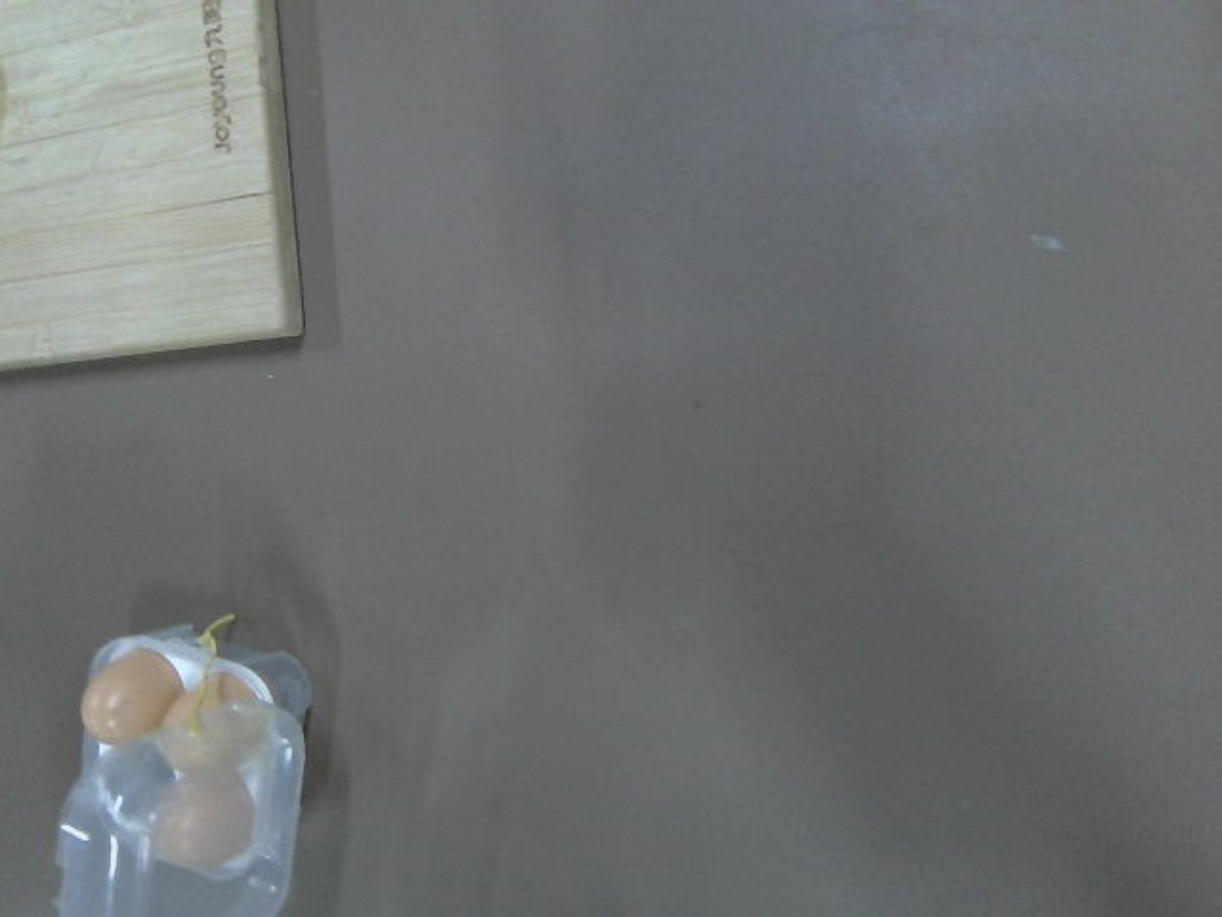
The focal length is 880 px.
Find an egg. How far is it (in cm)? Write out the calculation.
Position in the image: (128, 696)
Edges: (103, 670), (157, 724)
Size in pixels = sqrt((157 - 103)^2 + (724 - 670)^2) = 76 px
True size: about 3.6 cm
Depth = focal length * true size / size in pixels = 880 * 3.6 / 76 = 41.7 cm
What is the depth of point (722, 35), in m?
0.357
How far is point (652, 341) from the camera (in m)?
0.372
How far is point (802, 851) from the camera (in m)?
0.366
